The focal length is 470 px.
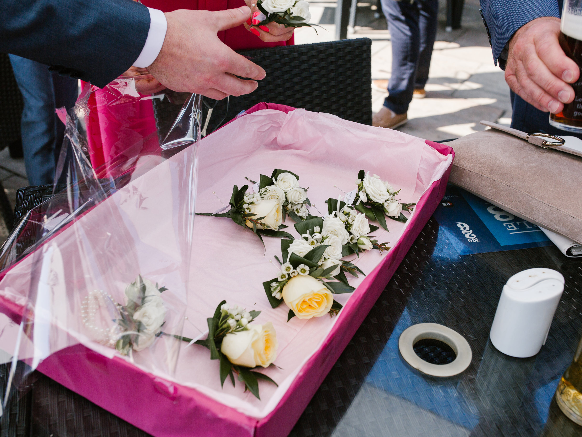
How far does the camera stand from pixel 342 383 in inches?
28.1

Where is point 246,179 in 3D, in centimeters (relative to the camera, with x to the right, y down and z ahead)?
(-11, -9, 116)

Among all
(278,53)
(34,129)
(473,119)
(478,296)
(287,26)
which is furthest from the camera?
(473,119)

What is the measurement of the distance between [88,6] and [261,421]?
701 millimetres

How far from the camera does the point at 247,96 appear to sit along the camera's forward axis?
141 cm

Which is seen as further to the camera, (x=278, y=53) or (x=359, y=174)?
(x=278, y=53)

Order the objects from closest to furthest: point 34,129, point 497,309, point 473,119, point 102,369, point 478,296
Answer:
point 102,369 < point 497,309 < point 478,296 < point 34,129 < point 473,119

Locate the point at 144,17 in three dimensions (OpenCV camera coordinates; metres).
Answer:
(-0.25, -0.35, 0.83)

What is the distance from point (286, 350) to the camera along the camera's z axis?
0.71 metres

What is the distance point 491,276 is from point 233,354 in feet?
1.83

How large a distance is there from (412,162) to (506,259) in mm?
312

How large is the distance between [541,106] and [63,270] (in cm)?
83

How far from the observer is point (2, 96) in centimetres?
201

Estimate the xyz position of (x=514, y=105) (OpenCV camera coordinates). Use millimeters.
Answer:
(726, -367, 1519)

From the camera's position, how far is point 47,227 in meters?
0.77

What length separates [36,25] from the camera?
0.78 m

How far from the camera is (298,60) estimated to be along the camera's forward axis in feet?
4.59

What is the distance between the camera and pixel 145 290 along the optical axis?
2.29 ft

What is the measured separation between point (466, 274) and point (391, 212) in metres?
0.20

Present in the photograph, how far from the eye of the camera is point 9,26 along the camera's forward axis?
2.51 feet

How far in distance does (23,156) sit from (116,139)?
228cm

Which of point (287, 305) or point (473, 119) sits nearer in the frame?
point (287, 305)
